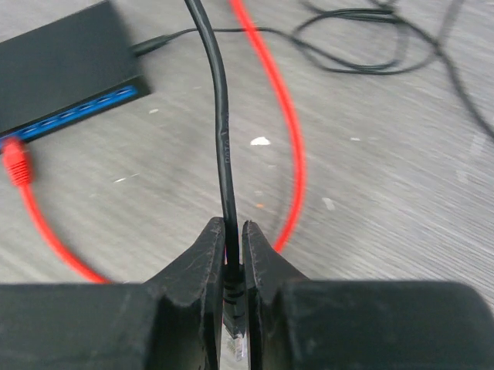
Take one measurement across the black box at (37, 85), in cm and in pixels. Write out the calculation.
Real span ≈ 6.9 cm
Edge pixels: (18, 36), (55, 130)
Span in the image = √((55 - 18)² + (130 - 36)²) = 101 px
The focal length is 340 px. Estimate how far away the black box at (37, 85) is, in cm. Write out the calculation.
Distance = focal length · real span / span in the image = 340 · 6.9 / 101 = 23.2 cm
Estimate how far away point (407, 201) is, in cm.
23.0
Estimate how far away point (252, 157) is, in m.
0.239
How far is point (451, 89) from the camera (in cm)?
24.0
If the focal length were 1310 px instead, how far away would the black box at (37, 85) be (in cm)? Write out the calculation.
Distance = focal length · real span / span in the image = 1310 · 6.9 / 101 = 89.5 cm
